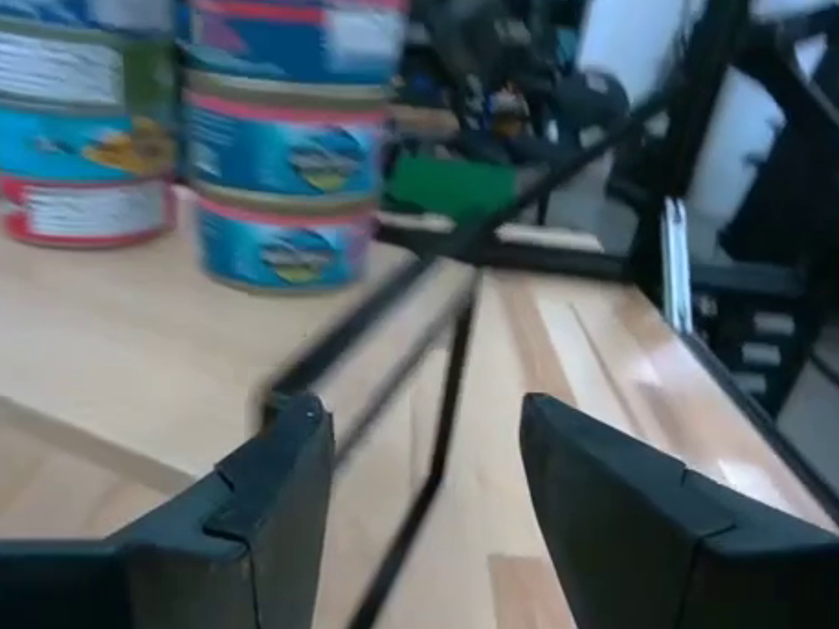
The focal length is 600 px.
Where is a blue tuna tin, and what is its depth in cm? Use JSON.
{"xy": [285, 143], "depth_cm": 21.7}
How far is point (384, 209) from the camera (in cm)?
79.4
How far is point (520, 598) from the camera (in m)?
0.30
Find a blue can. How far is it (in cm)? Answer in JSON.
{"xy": [85, 143], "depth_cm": 23.3}
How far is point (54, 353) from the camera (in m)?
0.19
